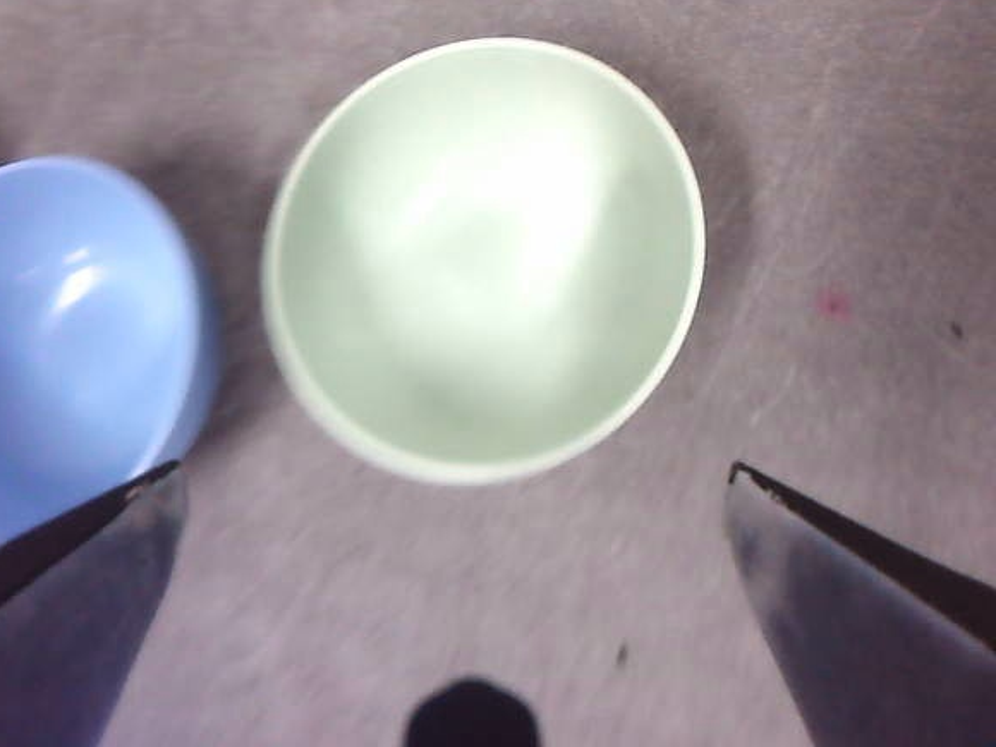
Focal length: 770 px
the blue ridged bowl at pixel x=43, y=344 side relative to gripper (left/right) ... left
the blue ridged bowl at pixel x=43, y=344 distance along gripper axis (mm) ... 187
